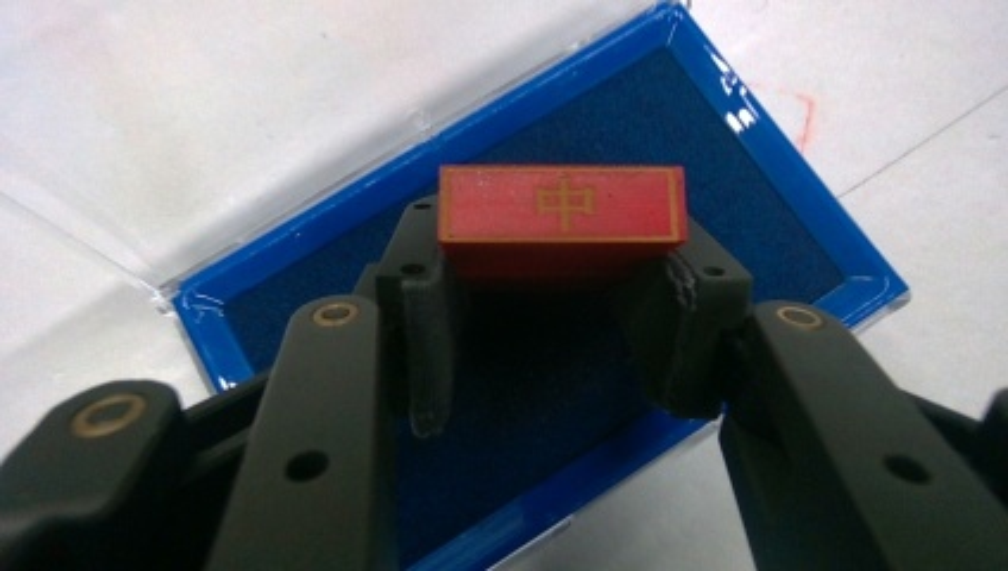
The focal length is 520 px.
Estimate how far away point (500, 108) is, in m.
0.114
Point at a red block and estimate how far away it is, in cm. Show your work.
Position in the image: (540, 224)
Opposite edges: (441, 226), (685, 226)
Size in the image = 685 - 441 = 244 px
Real size ≈ 3.6 cm
Distance from the camera = focal length · real size / size in the image = 520 · 3.6 / 244 = 7.7 cm
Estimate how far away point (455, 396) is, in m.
0.106
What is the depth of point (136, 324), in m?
0.126
